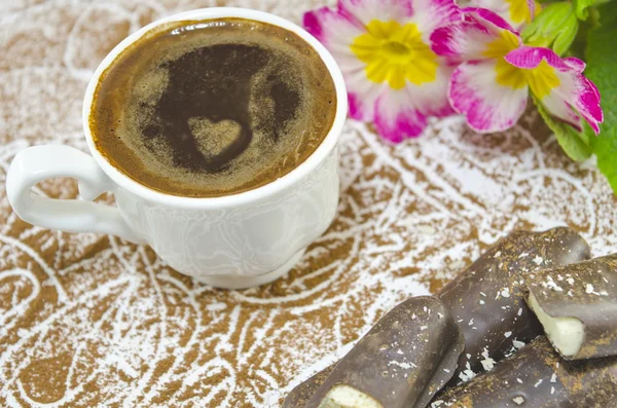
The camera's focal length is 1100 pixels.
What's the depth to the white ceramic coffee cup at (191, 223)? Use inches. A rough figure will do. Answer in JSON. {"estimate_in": 10}
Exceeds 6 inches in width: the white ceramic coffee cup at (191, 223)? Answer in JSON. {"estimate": false}
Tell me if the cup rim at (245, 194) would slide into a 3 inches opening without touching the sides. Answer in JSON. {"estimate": true}
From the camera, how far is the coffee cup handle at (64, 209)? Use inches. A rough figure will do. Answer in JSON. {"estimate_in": 11}
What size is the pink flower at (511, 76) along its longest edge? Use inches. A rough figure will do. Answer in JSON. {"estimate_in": 2}
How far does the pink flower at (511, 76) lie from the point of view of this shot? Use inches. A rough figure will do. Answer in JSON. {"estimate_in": 12}
